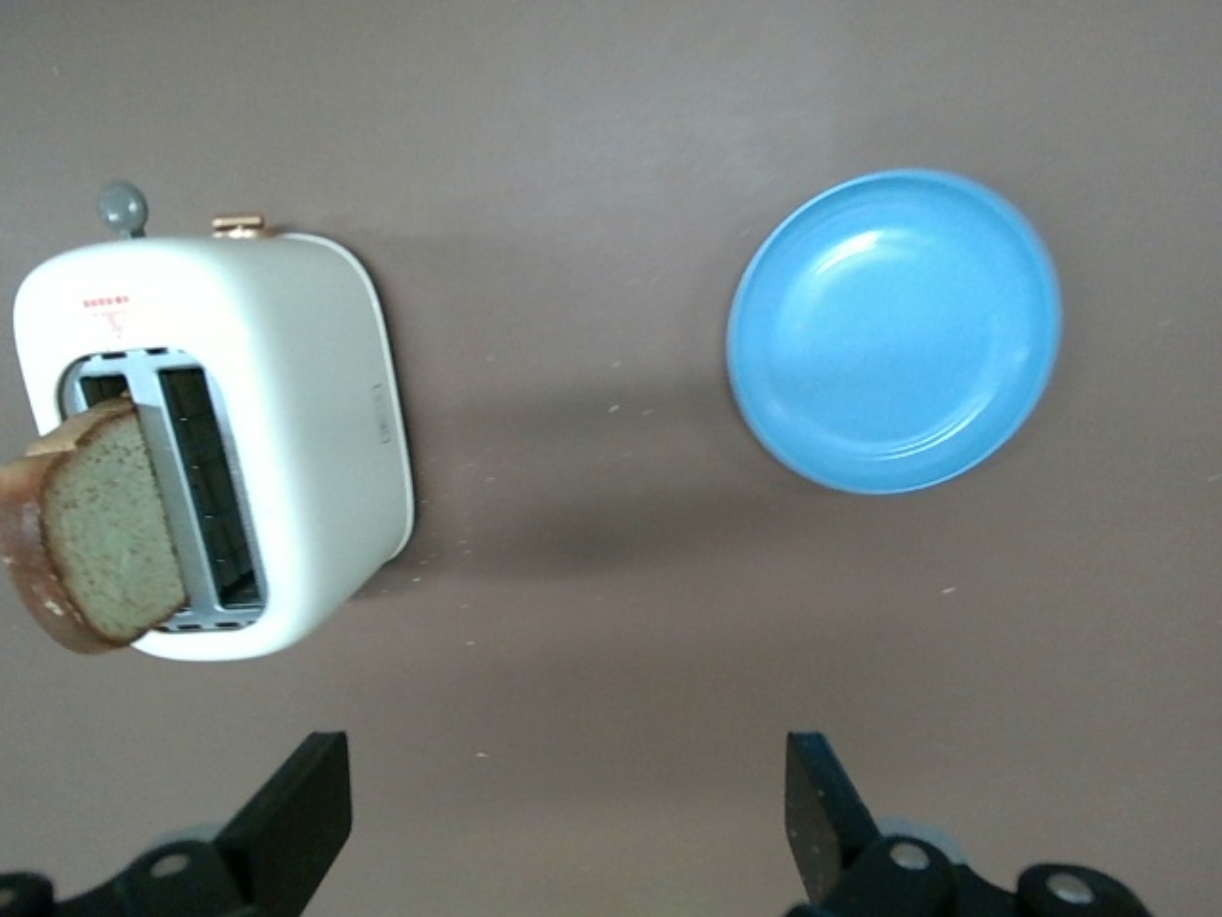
### Give me the depth of the toaster. Measure in mm.
350

### Give me the depth of the brown-crusted bread slice. Measure in mm.
325

### Give me the depth of the blue plate. Measure in mm.
472

### I'm wondering whether the blue plate is less wide than 300 millimetres.
yes

